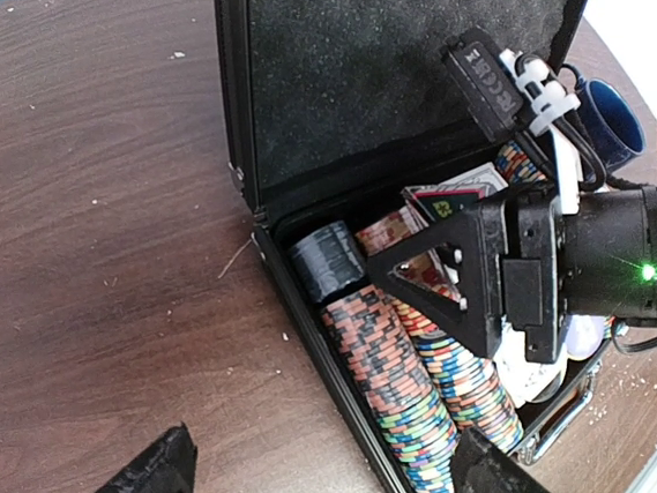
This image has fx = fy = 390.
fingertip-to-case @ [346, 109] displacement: 12 mm to the right / 73 mm up / 158 mm forward.
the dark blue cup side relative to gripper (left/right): Right.
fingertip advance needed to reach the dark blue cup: 220 mm.
